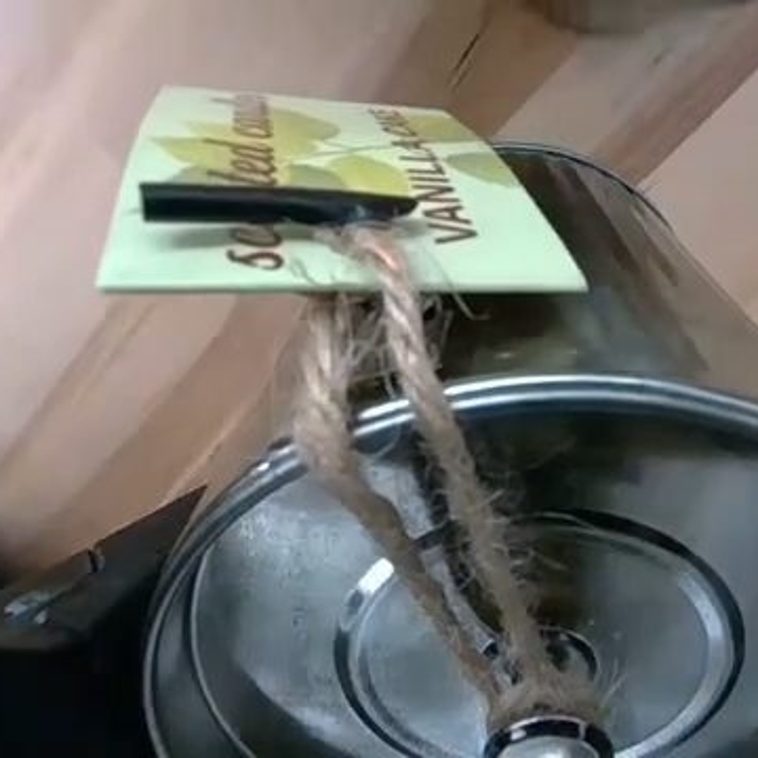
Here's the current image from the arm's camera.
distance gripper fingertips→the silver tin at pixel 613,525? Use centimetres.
The silver tin at pixel 613,525 is 3.5 centimetres away.

